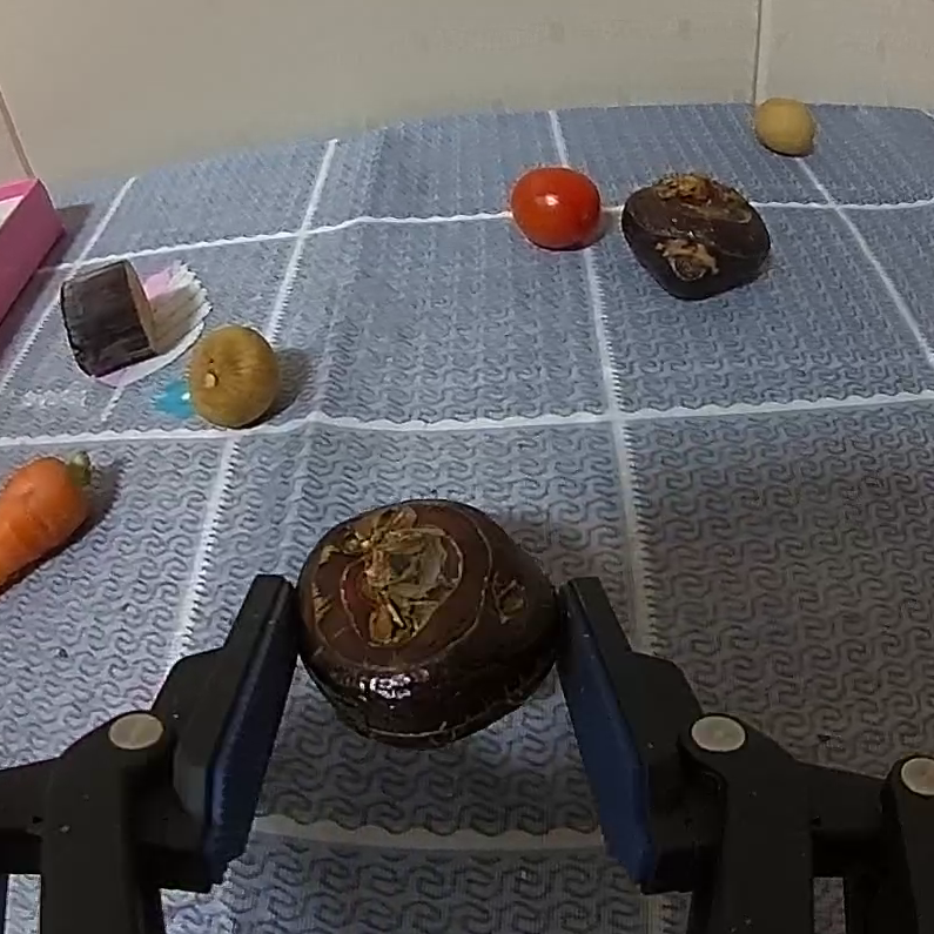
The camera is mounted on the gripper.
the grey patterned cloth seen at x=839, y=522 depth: 14.8 centimetres
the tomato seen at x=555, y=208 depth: 22.5 centimetres
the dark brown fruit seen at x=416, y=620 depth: 10.4 centimetres
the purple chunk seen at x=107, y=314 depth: 20.9 centimetres
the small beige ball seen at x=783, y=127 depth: 26.1 centimetres
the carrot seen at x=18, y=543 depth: 16.1 centimetres
